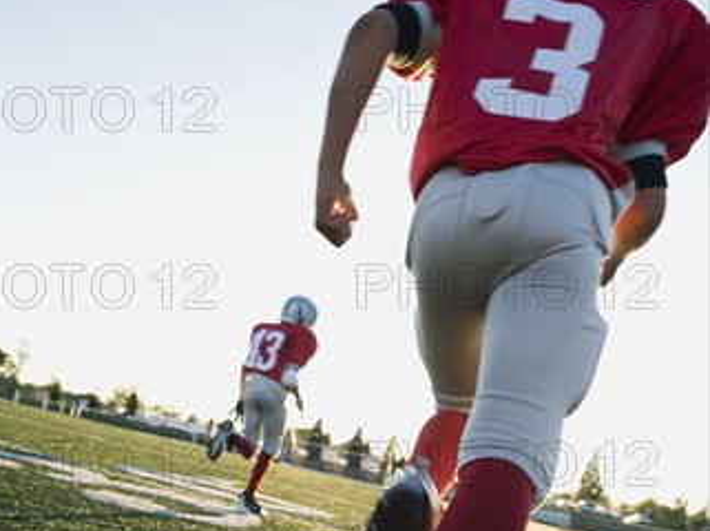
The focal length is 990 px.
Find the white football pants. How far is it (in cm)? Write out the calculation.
Pixel: (514, 304)
Edges: (518, 167), (540, 498)
Span in the image = √((540 - 518)² + (498 - 167)²) = 332 px
Physical span ≈ 44.0 cm
Distance = focal length × physical span / span in the image = 990 × 44.0 / 332 = 131.2 cm
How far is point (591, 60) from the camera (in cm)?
141.2
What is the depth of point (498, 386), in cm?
127.4
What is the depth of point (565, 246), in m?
1.294
